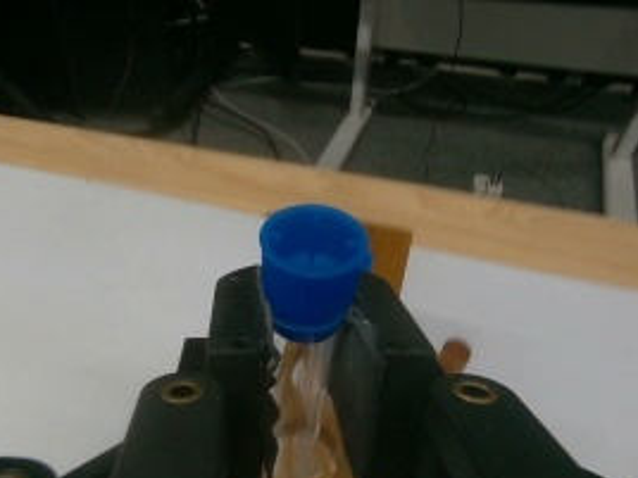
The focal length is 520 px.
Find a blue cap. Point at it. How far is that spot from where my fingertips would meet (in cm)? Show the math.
Where the fingertips would meet: at (287, 314), depth ≈ 11.2 cm
Blue cap: at (315, 248), depth ≈ 7.1 cm
Forward = object depth - fingertip depth = 7.1 - 11.2 = -4.1 cm
Right of the fingertips ≈ 0.1 cm
Down from the fingertips ≈ -1.1 cm
Total distance = sqrt(forward^2 + right^2 + down^2) = sqrt((-4.1)^2 + 0.1^2 + (-1.1)^2) = 4.2 cm
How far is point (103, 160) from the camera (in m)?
0.45
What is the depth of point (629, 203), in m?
1.28
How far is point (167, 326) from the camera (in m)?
0.28
